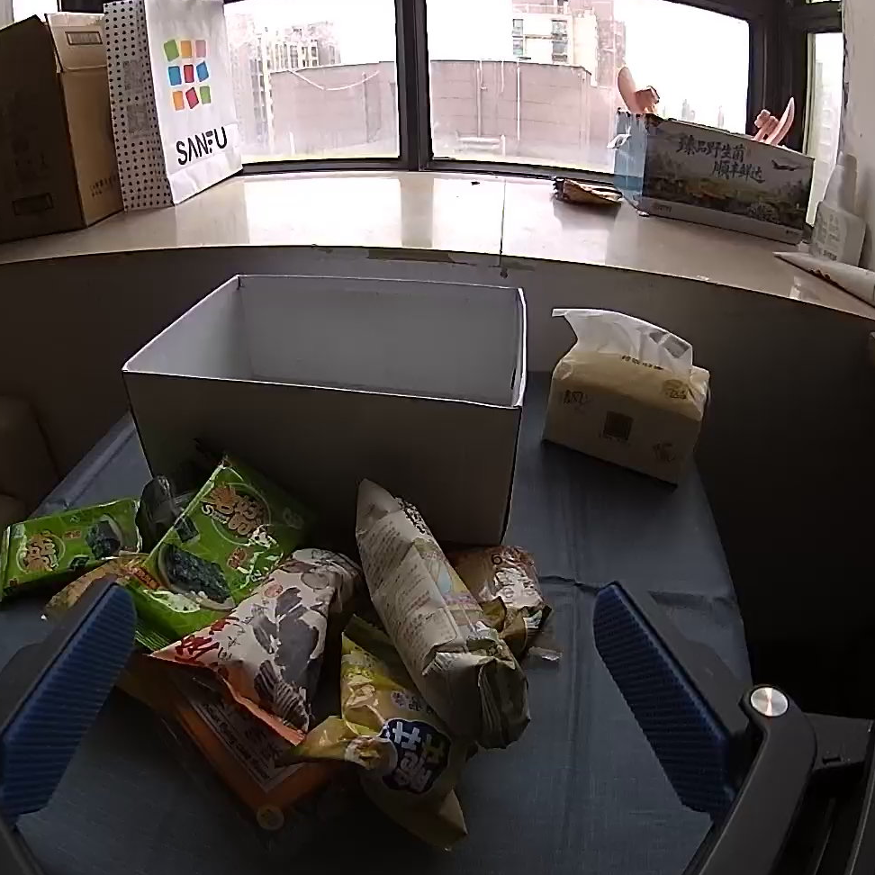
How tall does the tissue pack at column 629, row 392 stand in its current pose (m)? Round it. 0.12
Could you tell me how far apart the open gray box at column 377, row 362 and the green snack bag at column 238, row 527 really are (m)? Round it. 0.27
